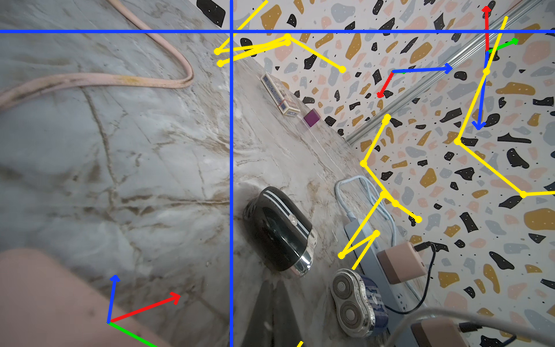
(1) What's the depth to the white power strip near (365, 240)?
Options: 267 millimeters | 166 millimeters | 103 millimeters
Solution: 267 millimeters
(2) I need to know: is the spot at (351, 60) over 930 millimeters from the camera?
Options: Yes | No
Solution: No
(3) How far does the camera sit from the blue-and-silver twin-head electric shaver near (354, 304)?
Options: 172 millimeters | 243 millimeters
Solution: 172 millimeters
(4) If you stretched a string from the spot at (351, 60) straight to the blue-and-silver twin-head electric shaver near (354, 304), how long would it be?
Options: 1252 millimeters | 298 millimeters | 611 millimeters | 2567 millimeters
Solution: 611 millimeters
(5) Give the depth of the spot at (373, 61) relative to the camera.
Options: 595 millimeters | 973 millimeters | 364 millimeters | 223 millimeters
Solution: 595 millimeters
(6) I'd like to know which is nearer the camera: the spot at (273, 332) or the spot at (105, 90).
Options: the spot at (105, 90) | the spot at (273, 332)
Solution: the spot at (273, 332)
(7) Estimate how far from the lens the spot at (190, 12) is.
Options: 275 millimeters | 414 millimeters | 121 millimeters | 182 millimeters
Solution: 275 millimeters
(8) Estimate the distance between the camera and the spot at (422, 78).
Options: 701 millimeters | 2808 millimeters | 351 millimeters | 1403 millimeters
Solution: 701 millimeters
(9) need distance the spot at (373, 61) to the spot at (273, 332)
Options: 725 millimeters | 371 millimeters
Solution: 725 millimeters
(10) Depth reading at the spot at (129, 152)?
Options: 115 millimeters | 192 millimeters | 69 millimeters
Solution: 115 millimeters
